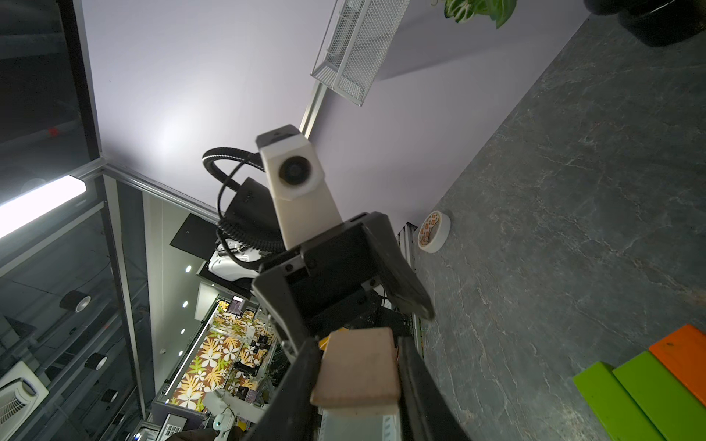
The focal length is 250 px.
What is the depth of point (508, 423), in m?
0.276
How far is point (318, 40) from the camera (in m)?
0.532
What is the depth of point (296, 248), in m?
0.182
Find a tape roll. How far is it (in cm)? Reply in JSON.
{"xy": [433, 232], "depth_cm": 57.5}
